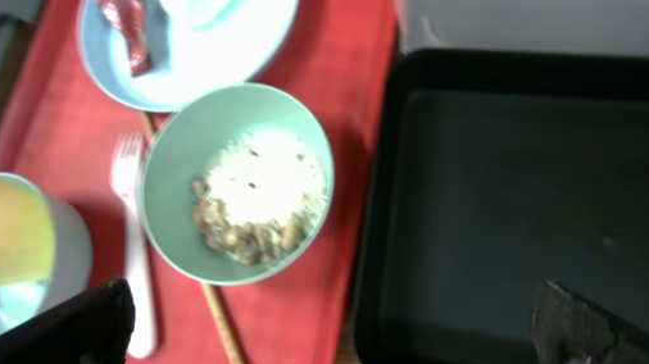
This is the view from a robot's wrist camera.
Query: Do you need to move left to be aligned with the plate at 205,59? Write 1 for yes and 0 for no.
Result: 1
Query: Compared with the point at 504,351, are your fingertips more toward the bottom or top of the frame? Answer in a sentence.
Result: The fingertips are nearer the top of the frame than the point at 504,351.
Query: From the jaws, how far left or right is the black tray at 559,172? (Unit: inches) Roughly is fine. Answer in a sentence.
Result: The side-to-side move that centers the gripper on the black tray at 559,172 is 5in to the right.
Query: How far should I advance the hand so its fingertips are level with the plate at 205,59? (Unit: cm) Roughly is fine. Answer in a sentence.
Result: The forward distance from the fingertips along the approach axis to the plate at 205,59 is 24cm.
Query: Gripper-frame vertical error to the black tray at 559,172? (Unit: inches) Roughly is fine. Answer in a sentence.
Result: For the arm to point straight at the black tray at 559,172, its up/down shift in the end effector's frame is 2in down.
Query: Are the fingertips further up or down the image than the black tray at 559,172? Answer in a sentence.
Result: In the image, the fingertips appear further down.
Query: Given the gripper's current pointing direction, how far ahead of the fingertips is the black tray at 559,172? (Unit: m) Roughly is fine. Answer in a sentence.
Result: The fingertips would come level with the black tray at 559,172 after a forward move of 0.15m.
